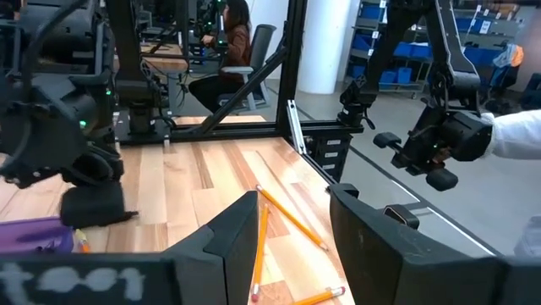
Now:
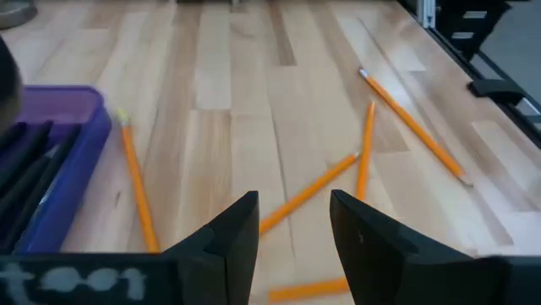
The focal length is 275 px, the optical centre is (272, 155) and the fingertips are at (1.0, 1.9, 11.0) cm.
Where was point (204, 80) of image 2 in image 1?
[145, 204]
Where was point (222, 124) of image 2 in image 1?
[161, 232]
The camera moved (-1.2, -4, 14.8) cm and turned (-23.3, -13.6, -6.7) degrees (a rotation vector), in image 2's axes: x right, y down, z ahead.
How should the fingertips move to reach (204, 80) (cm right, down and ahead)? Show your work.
In image 1: (145, 204)
Lens distortion: small
With the camera's turn undone = (145, 204) rotated by (23.3, 13.6, 6.7) degrees = (218, 80)
Parallax in x = 218 − 204 = 14 px
Pixels from centre = 218 − 272 = -54 px
Depth = (focal length × move right − pixels from centre × move ahead) / parallax = (275 × (-1.2) − (-54) × 14.8) / 14 = (-330 − (-799.2)) / 14 = 469.2 / 14 = 33.5 cm
Right of the camera = (x − centre x) × depth / focal length = (204 − 272) × 33.5 / 275 = -8.3 cm
Down from the camera = (y − centre y) × depth / focal length = (80 − 155) × 33.5 / 275 = -9.1 cm
Offset = (right, down, depth) − fingertips = (-8.3, -9.1, 33.5) − (1.0, 1.9, 11.0) = (-9.3, -11.0, 22.5) cm
Between the fingers? no
